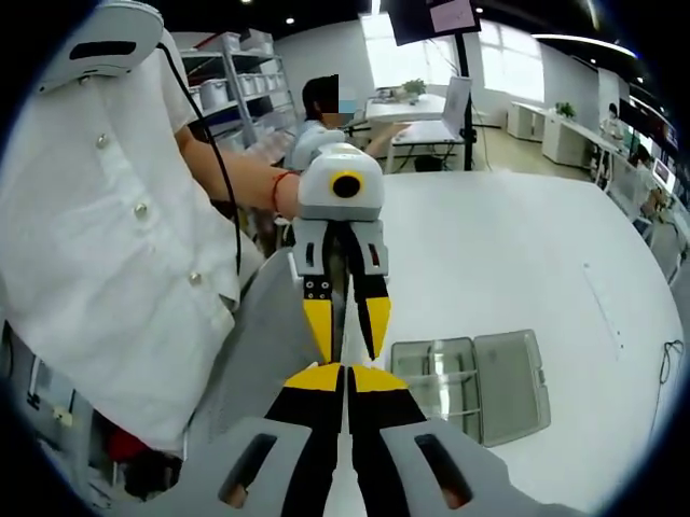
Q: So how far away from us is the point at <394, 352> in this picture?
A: 11 in.
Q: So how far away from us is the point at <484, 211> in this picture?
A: 20 in.
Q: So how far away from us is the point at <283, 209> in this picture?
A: 10 in.
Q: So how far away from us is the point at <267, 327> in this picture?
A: 11 in.
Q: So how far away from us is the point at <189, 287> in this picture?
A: 7 in.
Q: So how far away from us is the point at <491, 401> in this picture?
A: 8 in.
